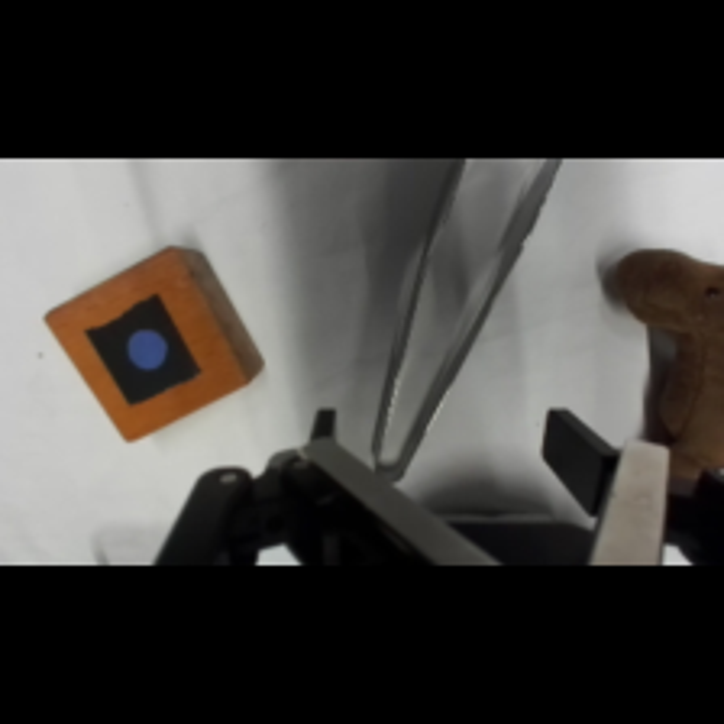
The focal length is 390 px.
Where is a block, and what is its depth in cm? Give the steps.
Location: (163, 340)
Edge pixels: (88, 380), (231, 304)
Apparent span = sqrt((231 - 88)^2 + (380 - 304)^2) = 162 px
Physical span ≈ 9.5 cm
Distance = focal length * physical span / apparent span = 390 * 9.5 / 162 = 22.9 cm
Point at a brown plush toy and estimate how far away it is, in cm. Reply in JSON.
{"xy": [680, 295], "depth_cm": 22.3}
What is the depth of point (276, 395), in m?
0.279
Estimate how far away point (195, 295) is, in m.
0.226
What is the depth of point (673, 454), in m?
0.261
